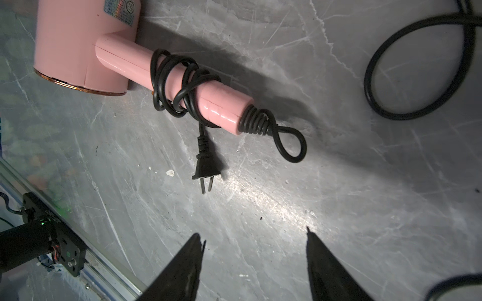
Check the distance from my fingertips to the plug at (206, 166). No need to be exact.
4 inches.
